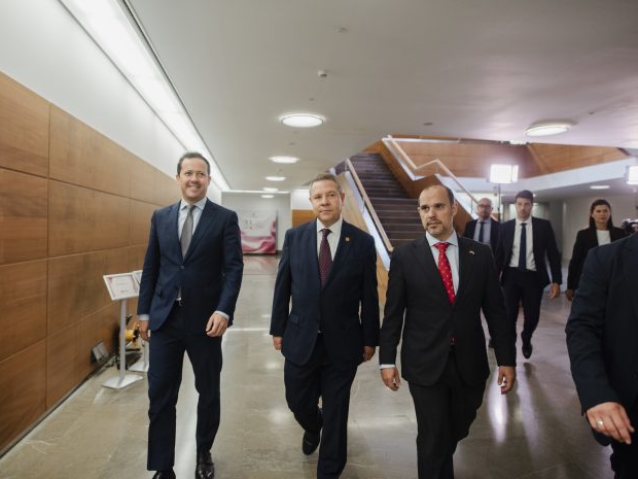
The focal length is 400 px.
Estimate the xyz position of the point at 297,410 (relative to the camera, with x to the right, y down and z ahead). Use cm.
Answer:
(-12, 98, 232)

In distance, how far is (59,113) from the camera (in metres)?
3.30

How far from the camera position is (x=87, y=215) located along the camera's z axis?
12.8 feet

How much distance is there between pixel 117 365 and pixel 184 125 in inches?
189

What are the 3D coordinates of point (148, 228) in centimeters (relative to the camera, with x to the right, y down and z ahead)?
(-256, -17, 606)

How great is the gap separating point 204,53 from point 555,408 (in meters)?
4.61

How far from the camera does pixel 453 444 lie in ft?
6.58

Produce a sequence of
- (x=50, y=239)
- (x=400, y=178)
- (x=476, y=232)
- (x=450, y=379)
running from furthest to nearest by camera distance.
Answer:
(x=400, y=178) > (x=476, y=232) > (x=50, y=239) > (x=450, y=379)

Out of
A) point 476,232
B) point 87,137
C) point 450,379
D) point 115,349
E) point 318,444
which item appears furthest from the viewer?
point 476,232

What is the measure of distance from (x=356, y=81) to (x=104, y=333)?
13.3ft

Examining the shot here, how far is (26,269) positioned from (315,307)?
217cm

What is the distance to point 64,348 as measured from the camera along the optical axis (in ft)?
11.3

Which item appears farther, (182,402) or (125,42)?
(125,42)

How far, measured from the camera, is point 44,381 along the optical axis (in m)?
3.11

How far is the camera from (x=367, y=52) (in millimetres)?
3968

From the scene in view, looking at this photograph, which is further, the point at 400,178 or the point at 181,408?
the point at 400,178

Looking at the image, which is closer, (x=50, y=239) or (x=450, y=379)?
(x=450, y=379)

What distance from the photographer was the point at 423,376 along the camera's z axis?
1889 mm

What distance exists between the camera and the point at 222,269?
2456 millimetres

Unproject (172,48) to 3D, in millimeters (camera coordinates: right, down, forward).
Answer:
(-1453, -1886, 3992)

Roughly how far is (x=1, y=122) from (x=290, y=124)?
459 centimetres

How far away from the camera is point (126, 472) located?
241 cm

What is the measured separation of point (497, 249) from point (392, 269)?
305 centimetres
